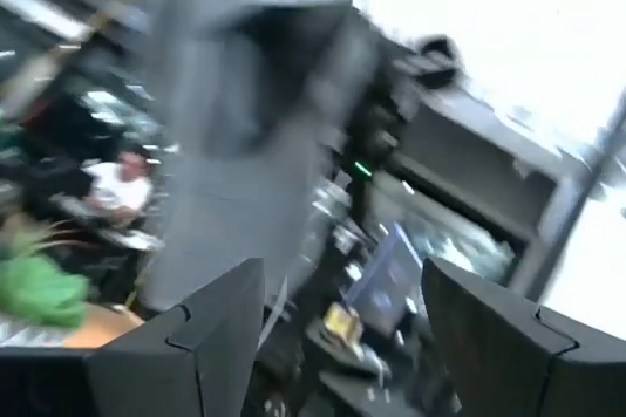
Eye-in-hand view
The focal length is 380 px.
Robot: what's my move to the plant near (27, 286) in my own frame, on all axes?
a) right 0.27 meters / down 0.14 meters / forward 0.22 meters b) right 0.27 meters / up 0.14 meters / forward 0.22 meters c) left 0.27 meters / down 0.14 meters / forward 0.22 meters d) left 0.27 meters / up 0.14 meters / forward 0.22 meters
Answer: c
